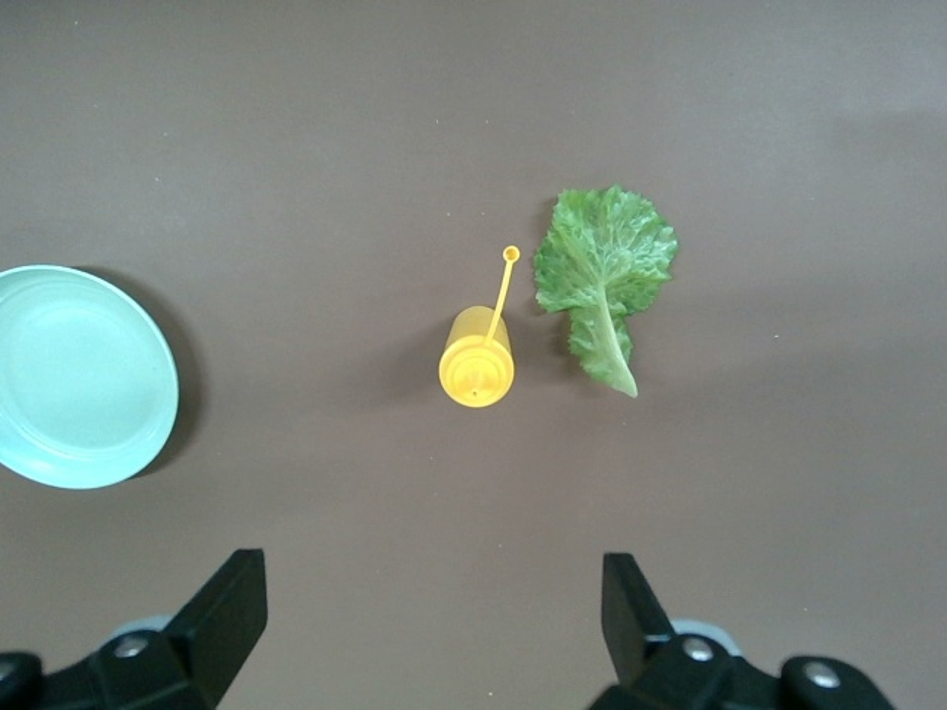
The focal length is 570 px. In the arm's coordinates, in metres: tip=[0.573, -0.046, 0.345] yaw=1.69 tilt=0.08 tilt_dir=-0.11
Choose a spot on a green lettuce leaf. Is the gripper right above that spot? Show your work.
Green lettuce leaf: pixel (607, 252)
Where the gripper would land: (462, 394)
Gap right in the picture ≈ 0.116 m
Gap up in the picture ≈ 0.084 m
Picture right, in the arm's axes = (cos(yaw), sin(yaw)) = (cos(1.69), sin(1.69)) = (-0.119, 0.993)
Picture up, in the arm's axes = (-sin(yaw), cos(yaw)) = (-0.993, -0.119)
Move = gap right × picture right + gap up × picture up = 0.116 × (-0.119, 0.993) + 0.084 × (-0.993, -0.119) = (-0.097, 0.105) m
New position = tip + move = (0.573, -0.046) + (-0.097, 0.105) = (0.476, 0.059) m
Distance to move = √((-0.097)² + 0.105²) = 0.143 m
Lined up (within 0.02 m)? 0.143 ≥ 0.02, so no
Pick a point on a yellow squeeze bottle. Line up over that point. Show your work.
Yellow squeeze bottle: pixel (478, 358)
Where the gripper would land: (462, 394)
Gap right in the picture ≈ 0.011 m
Gap up in the picture ≈ 0.022 m
Picture right, in the arm's axes = (cos(yaw), sin(yaw)) = (cos(1.69), sin(1.69)) = (-0.119, 0.993)
Picture up, in the arm's axes = (-sin(yaw), cos(yaw)) = (-0.993, -0.119)
Move = gap right × picture right + gap up × picture up = 0.011 × (-0.119, 0.993) + 0.022 × (-0.993, -0.119) = (-0.023, 0.008) m
New position = tip + move = (0.573, -0.046) + (-0.023, 0.008) = (0.550, -0.038) m
Distance to move = √((-0.023)² + 0.008²) = 0.024 m
Lined up before the move (within 0.02 m)? 0.024 ≥ 0.02, so no
